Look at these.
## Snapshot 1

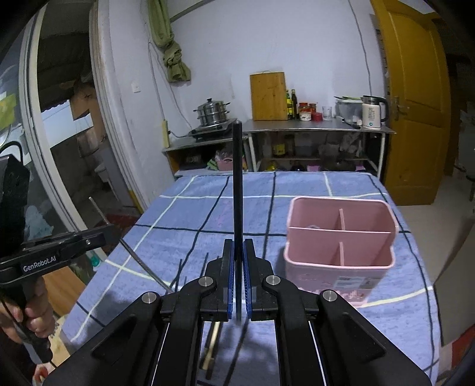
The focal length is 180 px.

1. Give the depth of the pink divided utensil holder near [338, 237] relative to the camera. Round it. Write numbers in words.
twenty-one centimetres
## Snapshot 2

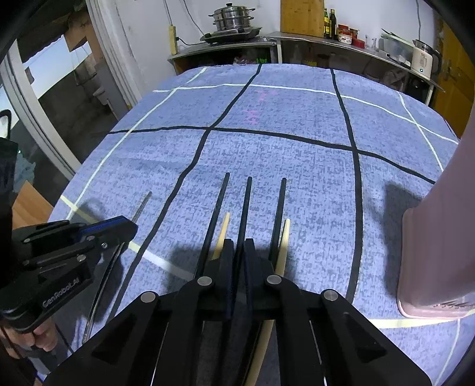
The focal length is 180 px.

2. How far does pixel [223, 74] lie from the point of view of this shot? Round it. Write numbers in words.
thirty-four centimetres
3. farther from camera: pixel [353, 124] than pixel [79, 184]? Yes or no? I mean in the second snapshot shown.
no
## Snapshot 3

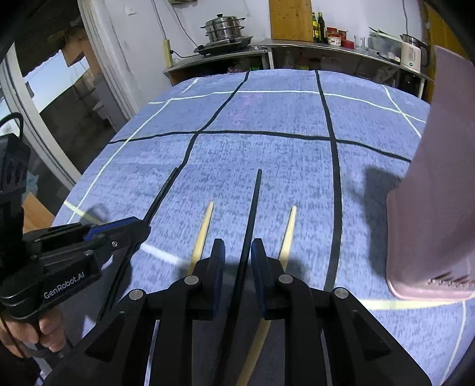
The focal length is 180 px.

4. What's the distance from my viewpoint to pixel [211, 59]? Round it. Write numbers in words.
eighty-seven centimetres
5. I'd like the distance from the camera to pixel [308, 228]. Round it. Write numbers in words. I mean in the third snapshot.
twelve centimetres
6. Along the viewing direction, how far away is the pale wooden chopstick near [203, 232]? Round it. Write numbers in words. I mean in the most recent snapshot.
fourteen centimetres
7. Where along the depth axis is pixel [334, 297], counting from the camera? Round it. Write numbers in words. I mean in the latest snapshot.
six centimetres
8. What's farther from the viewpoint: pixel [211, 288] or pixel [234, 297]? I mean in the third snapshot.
pixel [234, 297]
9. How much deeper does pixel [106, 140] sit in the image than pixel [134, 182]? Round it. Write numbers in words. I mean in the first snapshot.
twenty-four centimetres
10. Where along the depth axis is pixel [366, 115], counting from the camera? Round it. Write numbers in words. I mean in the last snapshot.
twenty centimetres
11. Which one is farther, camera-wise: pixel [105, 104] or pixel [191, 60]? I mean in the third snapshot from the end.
pixel [191, 60]
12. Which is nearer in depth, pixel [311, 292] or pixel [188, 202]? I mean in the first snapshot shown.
pixel [311, 292]
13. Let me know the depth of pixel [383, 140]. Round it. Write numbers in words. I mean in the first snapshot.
ninety-three centimetres
